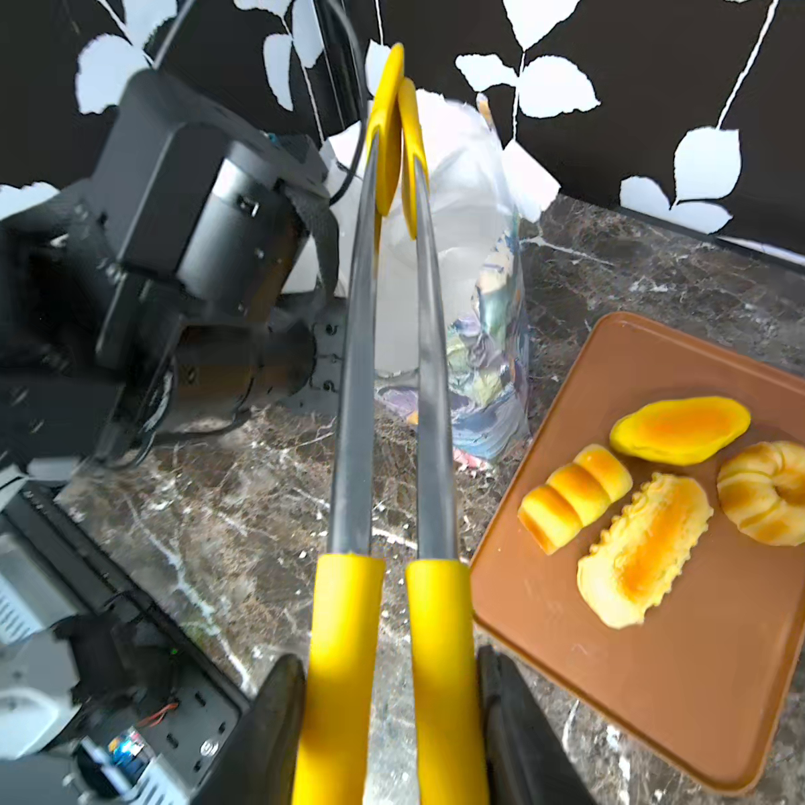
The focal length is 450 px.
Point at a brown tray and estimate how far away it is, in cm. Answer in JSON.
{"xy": [691, 677], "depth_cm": 39.8}
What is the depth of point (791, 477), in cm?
41.2
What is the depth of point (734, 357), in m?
0.50
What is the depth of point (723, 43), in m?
0.44
